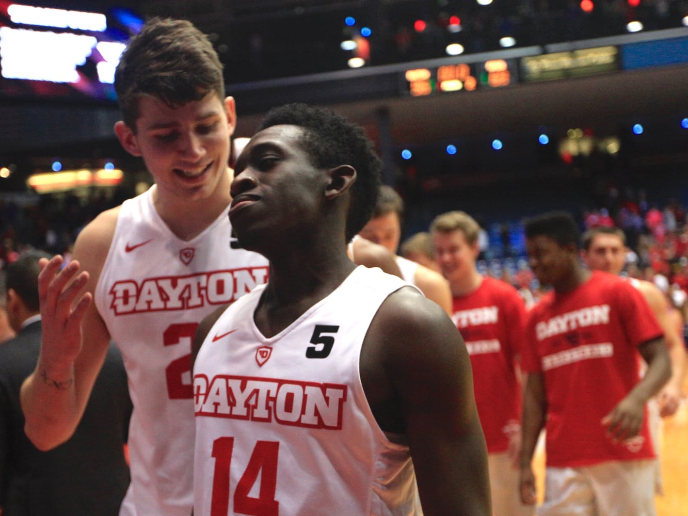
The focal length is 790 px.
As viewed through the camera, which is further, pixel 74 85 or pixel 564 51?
pixel 564 51

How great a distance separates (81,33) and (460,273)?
21.3 ft

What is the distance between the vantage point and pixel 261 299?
174 cm

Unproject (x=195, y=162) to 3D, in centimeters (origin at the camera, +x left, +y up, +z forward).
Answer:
(37, 24, 200)

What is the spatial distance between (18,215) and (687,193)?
1844 centimetres

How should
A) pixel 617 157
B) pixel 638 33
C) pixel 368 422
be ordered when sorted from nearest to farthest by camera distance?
1. pixel 368 422
2. pixel 638 33
3. pixel 617 157

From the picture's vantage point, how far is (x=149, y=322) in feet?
6.80

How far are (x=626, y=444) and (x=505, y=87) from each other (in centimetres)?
1301

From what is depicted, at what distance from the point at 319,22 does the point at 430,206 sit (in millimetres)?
6817

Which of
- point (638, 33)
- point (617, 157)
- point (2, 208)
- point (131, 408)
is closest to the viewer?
point (131, 408)

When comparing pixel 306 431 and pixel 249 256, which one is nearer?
pixel 306 431

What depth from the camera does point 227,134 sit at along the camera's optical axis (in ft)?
6.90

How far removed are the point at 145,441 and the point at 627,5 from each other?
15.9 m

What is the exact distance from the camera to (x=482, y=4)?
1855 centimetres

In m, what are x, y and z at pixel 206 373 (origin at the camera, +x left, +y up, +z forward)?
(0.29, -0.24, 1.65)

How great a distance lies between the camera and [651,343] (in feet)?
12.8

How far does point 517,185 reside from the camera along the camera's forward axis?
24.5 m

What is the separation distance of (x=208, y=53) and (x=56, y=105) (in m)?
8.16

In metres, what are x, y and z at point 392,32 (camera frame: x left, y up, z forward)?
(-1.17, 5.44, 19.17)

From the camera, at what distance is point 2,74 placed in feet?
29.7

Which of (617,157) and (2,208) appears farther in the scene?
(617,157)

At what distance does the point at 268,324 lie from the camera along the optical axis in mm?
1648

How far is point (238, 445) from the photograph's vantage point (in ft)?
5.04
